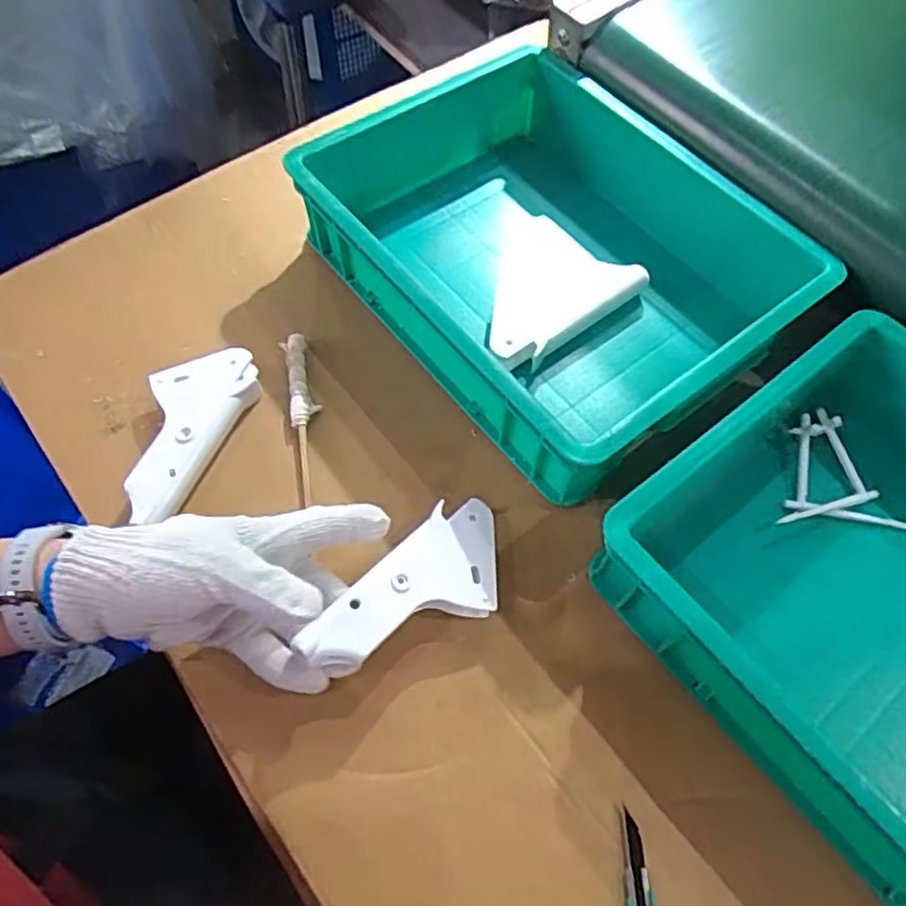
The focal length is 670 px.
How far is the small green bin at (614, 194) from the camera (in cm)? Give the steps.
Edges: (396, 102), (689, 416)
Real size ≈ 34.1 cm
Size in pixels = √((689 - 396)² + (416 - 102)²) = 429 px
Distance = focal length × real size / size in pixels = 670 × 34.1 / 429 = 53.3 cm
